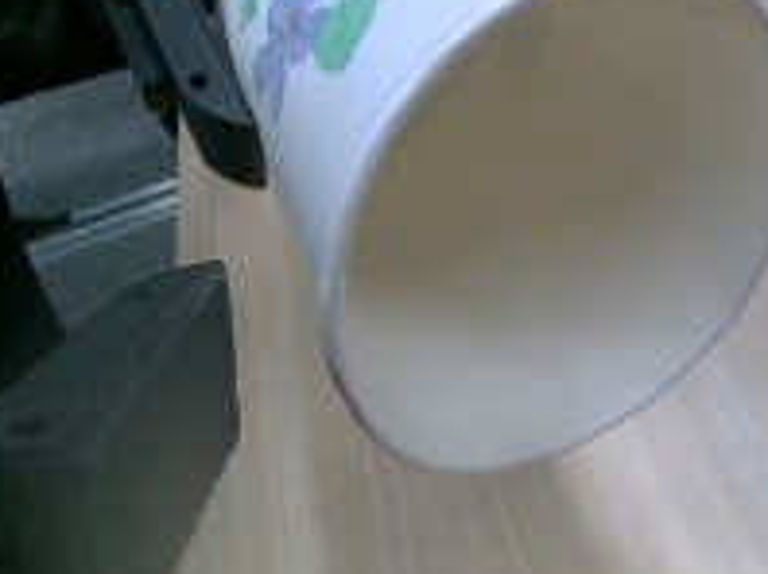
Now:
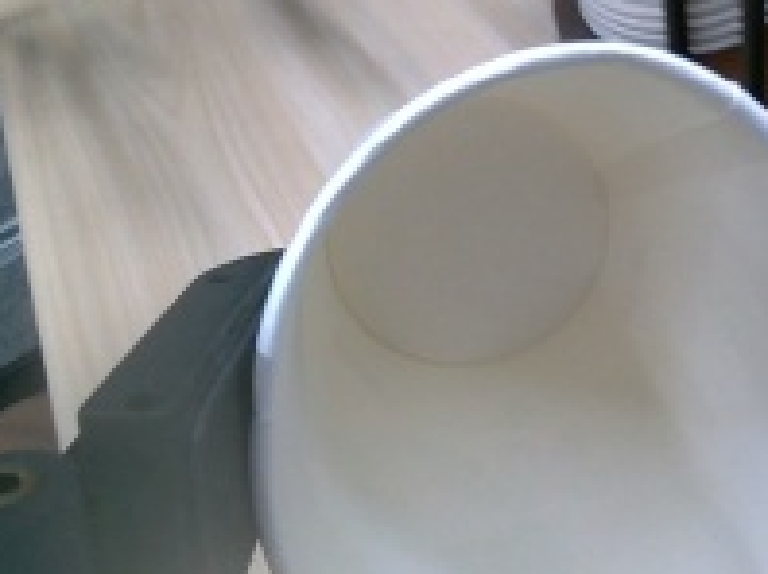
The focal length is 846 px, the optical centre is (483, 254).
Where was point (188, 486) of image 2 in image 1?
on the gripper
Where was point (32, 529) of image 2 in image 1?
on the gripper
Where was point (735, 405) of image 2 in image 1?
out of view
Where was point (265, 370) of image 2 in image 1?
moved
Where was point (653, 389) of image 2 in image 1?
out of view
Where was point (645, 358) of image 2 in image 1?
out of view
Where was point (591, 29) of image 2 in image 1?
out of view
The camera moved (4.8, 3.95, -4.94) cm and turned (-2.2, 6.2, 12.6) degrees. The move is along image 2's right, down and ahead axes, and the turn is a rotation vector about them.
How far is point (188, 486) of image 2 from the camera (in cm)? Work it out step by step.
Same point in image 1: it moves with the camera, so can't triangulate
Depth: about 6.6 cm
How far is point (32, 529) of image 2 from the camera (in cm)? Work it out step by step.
Same point in image 1: it moves with the camera, so can't triangulate
Depth: about 5.9 cm
